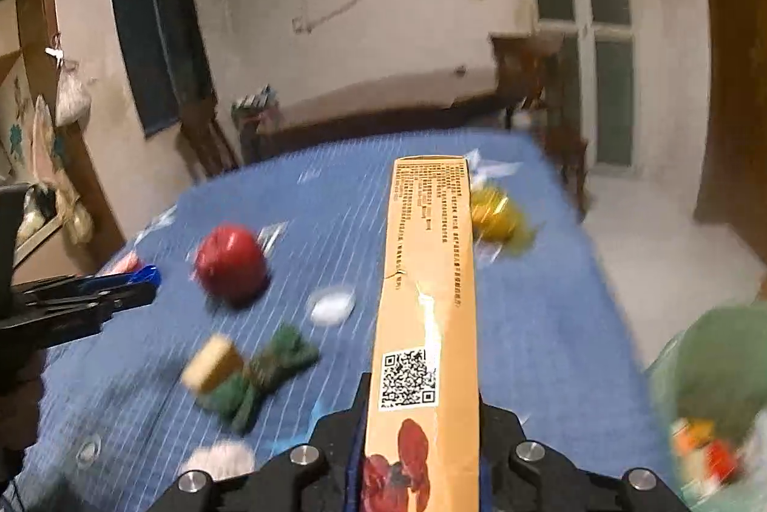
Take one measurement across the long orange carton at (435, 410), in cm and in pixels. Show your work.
True size ~ 2.7 cm
Endpoints: (368, 412), (480, 410)
Size in pixels = sqrt((480 - 368)**2 + (412 - 410)**2) = 112 px
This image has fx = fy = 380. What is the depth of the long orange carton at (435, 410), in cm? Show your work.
Distance = focal length * true size / size in pixels = 380 * 2.7 / 112 = 9.2 cm
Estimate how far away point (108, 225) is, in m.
1.209
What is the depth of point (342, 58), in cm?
194.6
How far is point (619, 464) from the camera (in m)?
0.178
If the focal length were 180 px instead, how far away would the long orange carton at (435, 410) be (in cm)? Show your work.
Distance = focal length * true size / size in pixels = 180 * 2.7 / 112 = 4.3 cm
